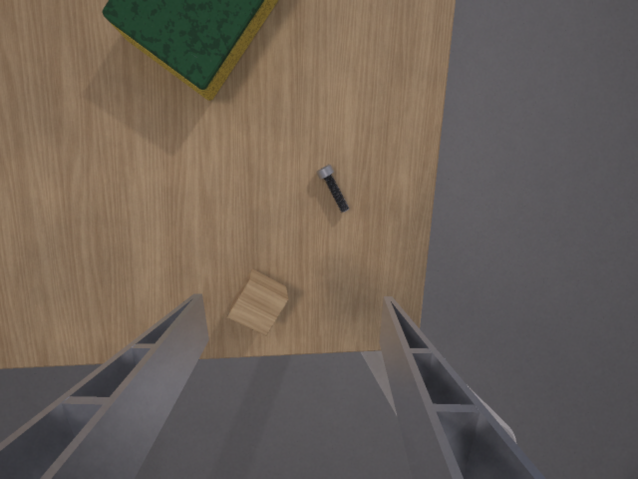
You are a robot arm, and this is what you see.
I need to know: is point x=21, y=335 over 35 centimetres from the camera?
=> Nope
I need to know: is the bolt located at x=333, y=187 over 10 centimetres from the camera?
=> Yep
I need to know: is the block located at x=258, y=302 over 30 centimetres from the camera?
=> Nope
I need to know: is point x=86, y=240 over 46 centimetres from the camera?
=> Nope
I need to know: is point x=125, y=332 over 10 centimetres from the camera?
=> Yep
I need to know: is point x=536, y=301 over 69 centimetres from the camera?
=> Yep
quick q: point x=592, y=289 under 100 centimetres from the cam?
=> Nope
